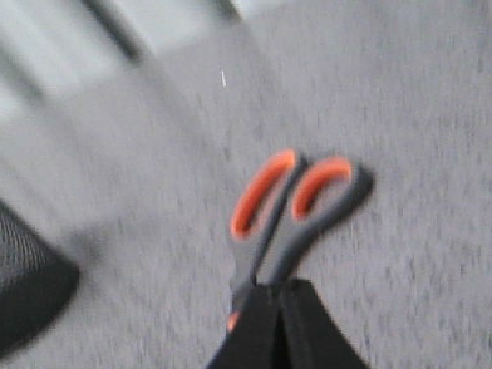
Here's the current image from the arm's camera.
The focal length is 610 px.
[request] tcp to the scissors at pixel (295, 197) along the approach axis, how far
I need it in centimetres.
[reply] 20.0cm
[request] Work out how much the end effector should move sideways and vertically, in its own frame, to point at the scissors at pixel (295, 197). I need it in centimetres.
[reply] 0.9cm to the right, then 6.1cm down
